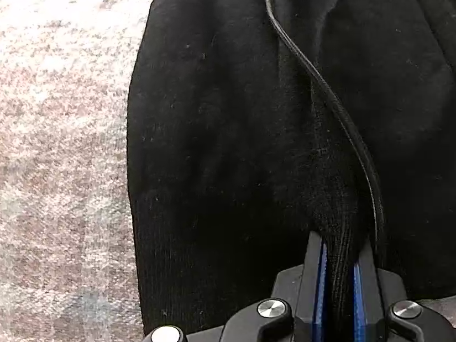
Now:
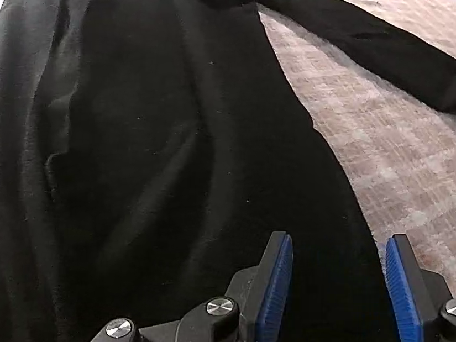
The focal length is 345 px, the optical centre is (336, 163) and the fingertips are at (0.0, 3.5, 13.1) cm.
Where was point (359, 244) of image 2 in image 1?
out of view
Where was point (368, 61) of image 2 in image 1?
out of view
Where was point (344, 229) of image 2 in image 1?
out of view
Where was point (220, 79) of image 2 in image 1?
out of view
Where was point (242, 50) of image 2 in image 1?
out of view
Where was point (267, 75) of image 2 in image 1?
out of view
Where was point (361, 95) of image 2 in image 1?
out of view
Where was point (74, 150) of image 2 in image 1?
[340, 29]
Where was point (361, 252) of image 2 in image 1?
out of view
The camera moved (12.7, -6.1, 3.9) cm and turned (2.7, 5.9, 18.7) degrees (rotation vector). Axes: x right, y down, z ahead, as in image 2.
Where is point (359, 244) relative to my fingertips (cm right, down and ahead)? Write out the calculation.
Match in image 1: out of view, so can't triangulate
Depth by eye ≈ 19.6 cm
Right of the camera = (x − centre x) × depth ÷ focal length = (359 − 336) × 19.6 ÷ 345 = 1.3 cm
Down from the camera = (y − centre y) × depth ÷ focal length = (244 − 163) × 19.6 ÷ 345 = 4.6 cm
From the fingertips = (right, down, depth) − fingertips = (1.3, 4.6, 19.6) − (0.0, 3.5, 13.1) = (1.3, 1.1, 6.5) cm
If I closed now, would that point be between the fingertips? no
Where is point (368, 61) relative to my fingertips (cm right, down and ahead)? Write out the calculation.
Match in image 1: out of view, so can't triangulate
Depth by eye ≈ 34.4 cm
Right of the camera ≈ 3.3 cm
Down from the camera ≈ -10.5 cm
From the fingertips = (right, down, depth) − fingertips = (3.3, -10.5, 34.4) − (0.0, 3.5, 13.1) = (3.3, -14.0, 21.3) cm
If I closed now, would that point be between the fingertips? no
